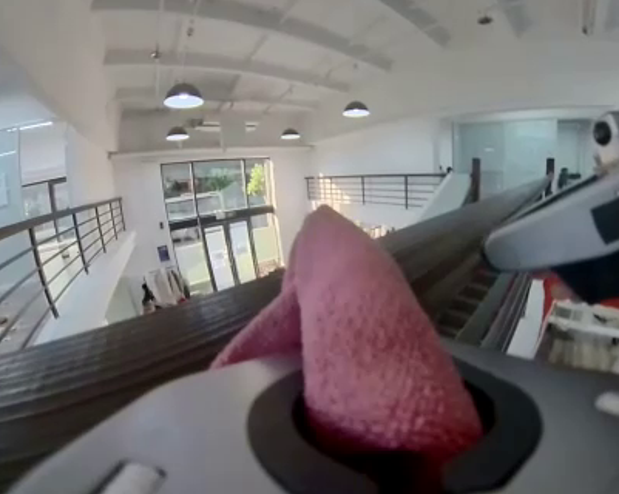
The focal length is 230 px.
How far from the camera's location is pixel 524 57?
1948 mm

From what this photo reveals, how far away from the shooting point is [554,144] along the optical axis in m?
2.920

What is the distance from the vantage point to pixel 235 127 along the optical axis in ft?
17.718

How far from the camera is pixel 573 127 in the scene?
2.628 meters

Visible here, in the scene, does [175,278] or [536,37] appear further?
[175,278]

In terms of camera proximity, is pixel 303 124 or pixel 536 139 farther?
pixel 303 124

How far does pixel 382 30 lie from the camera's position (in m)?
2.966

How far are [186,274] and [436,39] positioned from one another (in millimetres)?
8553

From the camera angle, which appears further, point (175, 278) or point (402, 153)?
point (175, 278)

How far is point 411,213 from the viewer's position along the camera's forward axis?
16.584 feet

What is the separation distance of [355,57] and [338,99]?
81.21 inches

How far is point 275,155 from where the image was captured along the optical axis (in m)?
7.563

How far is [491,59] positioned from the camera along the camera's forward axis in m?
2.402

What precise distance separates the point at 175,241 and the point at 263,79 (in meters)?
4.979

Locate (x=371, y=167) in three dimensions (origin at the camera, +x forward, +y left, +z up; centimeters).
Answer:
(571.6, -156.1, 210.1)

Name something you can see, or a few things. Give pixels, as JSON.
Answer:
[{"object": "pink cloth", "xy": [361, 326]}]

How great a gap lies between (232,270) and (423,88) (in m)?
7.556

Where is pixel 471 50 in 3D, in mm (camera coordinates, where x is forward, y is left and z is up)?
(2610, -2712, 3616)
